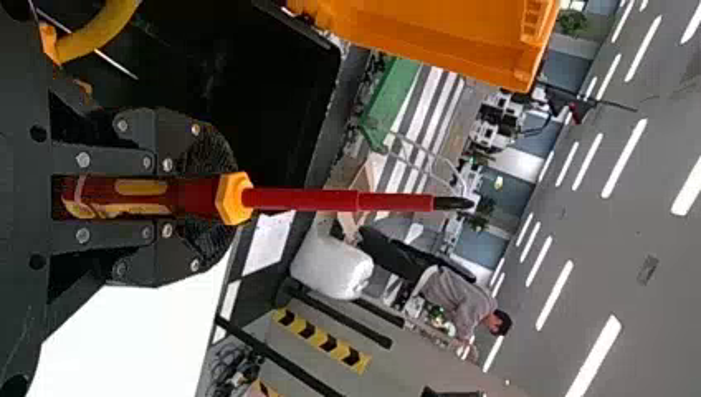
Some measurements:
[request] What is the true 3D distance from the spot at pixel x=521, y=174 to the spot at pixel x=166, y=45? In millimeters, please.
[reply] In the real scene, the spot at pixel x=521, y=174 and the spot at pixel x=166, y=45 are separated by 13275 millimeters, point to point.
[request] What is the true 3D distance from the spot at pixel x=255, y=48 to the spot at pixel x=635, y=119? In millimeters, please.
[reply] In the real scene, the spot at pixel x=255, y=48 and the spot at pixel x=635, y=119 are separated by 7252 millimeters, point to point.
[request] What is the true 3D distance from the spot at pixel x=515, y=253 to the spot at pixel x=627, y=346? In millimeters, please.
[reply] In the real scene, the spot at pixel x=515, y=253 and the spot at pixel x=627, y=346 are separated by 8111 millimeters, point to point.
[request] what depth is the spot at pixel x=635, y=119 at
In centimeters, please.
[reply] From the lens, the spot at pixel x=635, y=119 is about 576.5 centimeters away.
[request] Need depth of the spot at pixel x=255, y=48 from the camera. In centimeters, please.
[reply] The spot at pixel x=255, y=48 appears at a camera distance of 37.4 centimeters.
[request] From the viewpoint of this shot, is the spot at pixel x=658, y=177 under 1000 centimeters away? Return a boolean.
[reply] true
